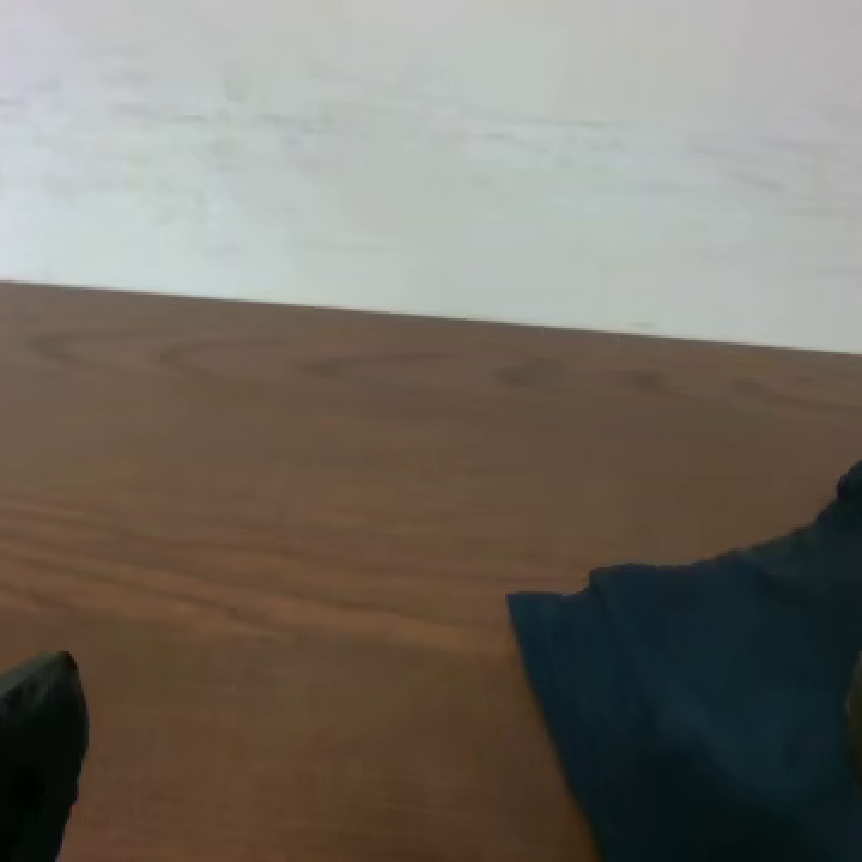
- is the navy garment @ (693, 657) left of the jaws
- no
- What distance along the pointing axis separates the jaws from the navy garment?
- around 17.6 centimeters
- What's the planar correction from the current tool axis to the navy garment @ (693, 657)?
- right: 9.3 centimeters and down: 14.4 centimeters
